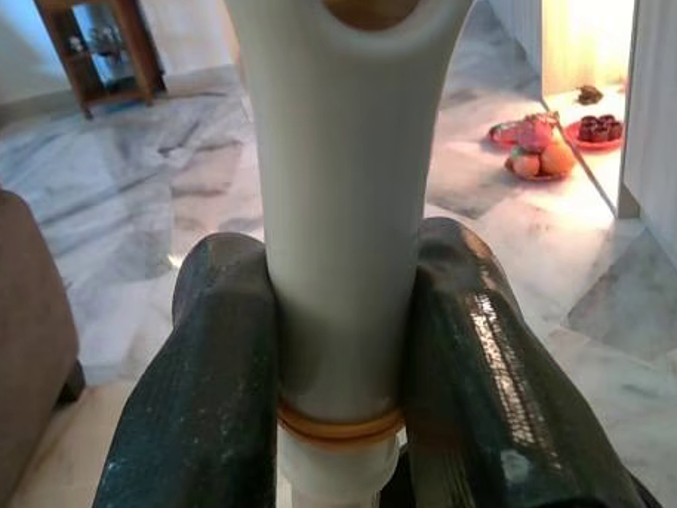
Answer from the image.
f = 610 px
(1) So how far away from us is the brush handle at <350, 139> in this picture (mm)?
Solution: roughly 65 mm
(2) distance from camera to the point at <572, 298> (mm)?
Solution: roughly 1195 mm
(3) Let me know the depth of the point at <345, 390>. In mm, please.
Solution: roughly 87 mm
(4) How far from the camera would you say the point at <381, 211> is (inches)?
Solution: roughly 2.8 in
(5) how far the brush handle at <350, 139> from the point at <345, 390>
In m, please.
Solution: roughly 0.039 m
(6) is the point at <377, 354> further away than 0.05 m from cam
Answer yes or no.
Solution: yes
